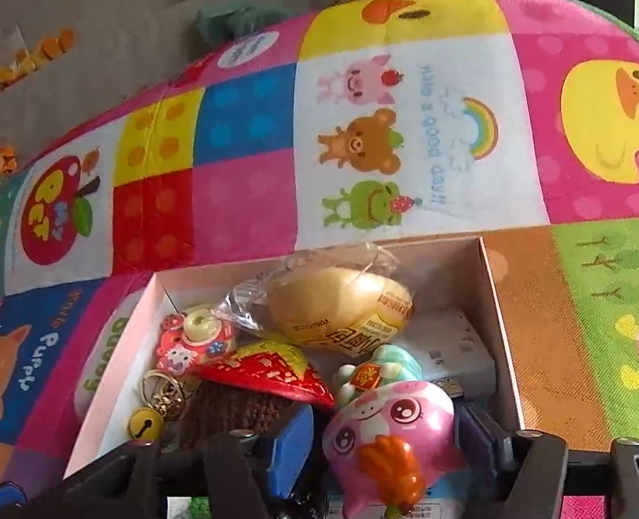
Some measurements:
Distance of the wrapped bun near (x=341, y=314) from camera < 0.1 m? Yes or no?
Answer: no
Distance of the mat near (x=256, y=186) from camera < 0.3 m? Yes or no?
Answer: no
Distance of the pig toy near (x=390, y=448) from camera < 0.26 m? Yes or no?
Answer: yes
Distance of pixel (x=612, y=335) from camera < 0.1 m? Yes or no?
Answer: no
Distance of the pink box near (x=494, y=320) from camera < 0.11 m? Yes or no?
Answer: no
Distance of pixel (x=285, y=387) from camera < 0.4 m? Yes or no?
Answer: yes
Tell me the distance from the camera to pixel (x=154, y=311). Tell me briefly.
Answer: Around 0.264 m.
